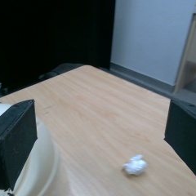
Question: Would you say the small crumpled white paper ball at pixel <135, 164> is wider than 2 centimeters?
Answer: yes

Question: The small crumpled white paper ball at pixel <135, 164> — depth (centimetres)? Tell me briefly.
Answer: I'd say 31.8 centimeters.

